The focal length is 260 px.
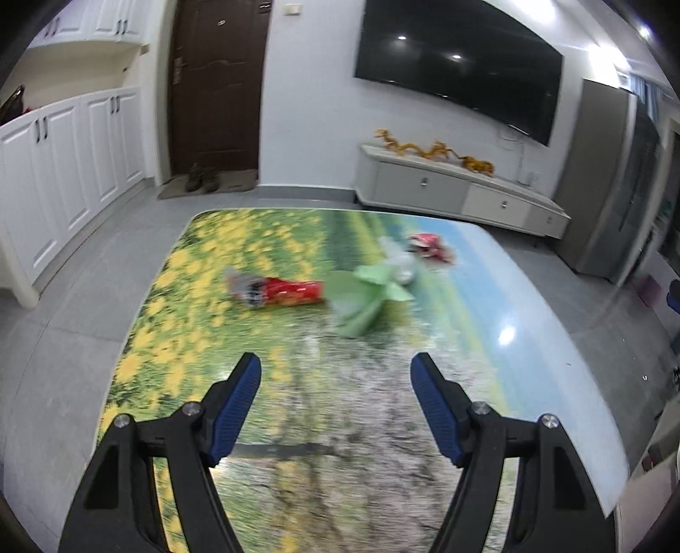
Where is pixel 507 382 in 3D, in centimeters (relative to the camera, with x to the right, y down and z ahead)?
(18.0, 10.1, 22.0)

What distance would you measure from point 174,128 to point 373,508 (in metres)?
2.572

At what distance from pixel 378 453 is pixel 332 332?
4.87 inches

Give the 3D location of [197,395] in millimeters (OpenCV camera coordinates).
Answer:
(-116, 91, 182)

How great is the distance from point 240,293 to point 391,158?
3.995ft

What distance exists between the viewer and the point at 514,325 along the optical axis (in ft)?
0.938

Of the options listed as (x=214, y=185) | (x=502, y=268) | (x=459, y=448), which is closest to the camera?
(x=459, y=448)

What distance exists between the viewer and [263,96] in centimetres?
117.3

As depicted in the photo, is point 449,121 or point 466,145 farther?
point 466,145

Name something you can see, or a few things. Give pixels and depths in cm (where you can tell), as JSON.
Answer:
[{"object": "red crumpled wrapper", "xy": [429, 246], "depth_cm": 35.7}, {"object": "crumpled green paper", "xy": [370, 298], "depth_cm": 24.6}, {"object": "red snack wrapper", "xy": [285, 292], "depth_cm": 26.3}, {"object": "table", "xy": [531, 323], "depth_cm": 29.2}, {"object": "clear plastic bag", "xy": [402, 264]}, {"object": "brown door", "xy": [217, 85], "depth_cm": 146.6}]

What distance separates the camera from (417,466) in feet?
0.516

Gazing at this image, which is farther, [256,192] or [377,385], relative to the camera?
[256,192]

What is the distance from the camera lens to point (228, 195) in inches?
63.32

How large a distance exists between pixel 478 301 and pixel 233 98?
221.2cm

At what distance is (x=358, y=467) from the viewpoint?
156mm

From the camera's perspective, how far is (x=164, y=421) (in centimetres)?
6.4

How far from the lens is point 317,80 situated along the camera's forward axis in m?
1.133

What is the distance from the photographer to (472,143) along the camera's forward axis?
55.04 inches
